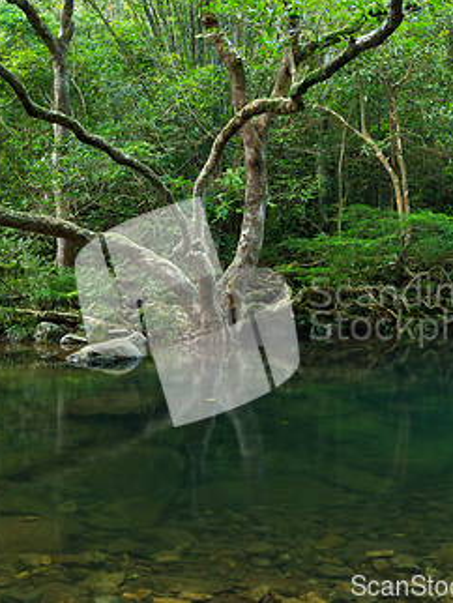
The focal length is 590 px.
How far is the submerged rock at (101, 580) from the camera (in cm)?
228.7
